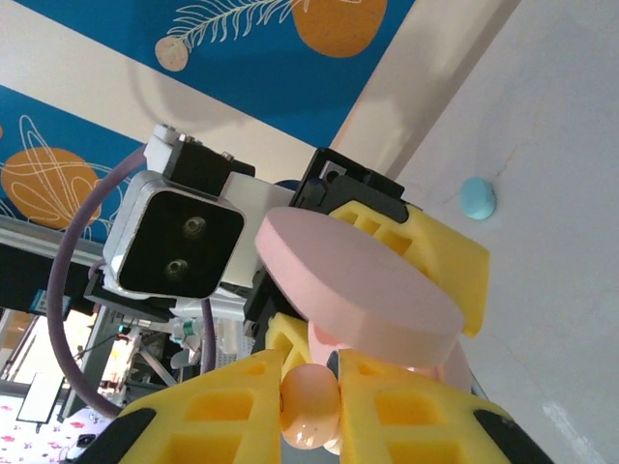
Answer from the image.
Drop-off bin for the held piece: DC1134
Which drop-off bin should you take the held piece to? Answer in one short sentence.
The held piece should go to bin DC1134.
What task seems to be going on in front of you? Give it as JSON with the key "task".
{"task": "handling small smooth pieces with two yellow-fingered grippers"}
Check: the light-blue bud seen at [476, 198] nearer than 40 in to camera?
Yes.
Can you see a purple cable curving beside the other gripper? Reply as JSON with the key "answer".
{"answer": "yes"}
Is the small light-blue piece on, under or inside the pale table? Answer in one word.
On
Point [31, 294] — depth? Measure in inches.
31.3 in.
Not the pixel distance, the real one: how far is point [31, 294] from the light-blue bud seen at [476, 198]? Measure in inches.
34.6 in.
